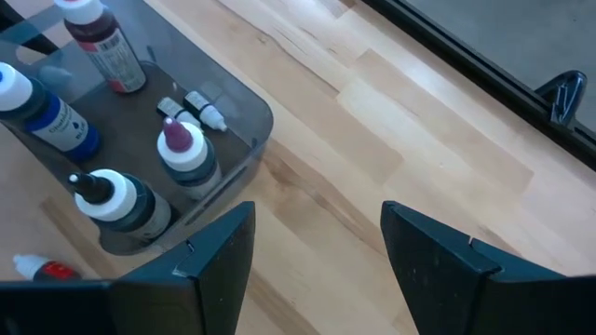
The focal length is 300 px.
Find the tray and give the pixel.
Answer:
(252, 115)

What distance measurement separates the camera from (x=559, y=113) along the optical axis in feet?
1.044

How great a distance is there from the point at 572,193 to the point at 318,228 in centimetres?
27.6

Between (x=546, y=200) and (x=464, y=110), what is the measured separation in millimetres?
124

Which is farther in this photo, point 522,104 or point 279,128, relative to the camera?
point 522,104

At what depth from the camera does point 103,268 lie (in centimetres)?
24.1

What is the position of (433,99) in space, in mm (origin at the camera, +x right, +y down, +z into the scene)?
(153, -77, 337)

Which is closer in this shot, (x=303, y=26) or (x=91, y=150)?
(x=91, y=150)

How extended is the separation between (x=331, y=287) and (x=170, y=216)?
149 millimetres

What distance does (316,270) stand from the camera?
25.9cm

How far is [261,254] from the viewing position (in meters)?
0.259

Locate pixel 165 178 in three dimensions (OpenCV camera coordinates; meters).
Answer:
(-0.118, 0.009, 0.271)

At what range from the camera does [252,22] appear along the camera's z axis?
0.346 metres

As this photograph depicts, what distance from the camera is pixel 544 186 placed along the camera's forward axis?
315 millimetres

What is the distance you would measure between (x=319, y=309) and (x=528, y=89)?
1.074 ft

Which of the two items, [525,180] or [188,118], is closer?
[188,118]

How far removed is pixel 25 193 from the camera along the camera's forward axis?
0.835 ft

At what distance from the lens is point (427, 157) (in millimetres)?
311
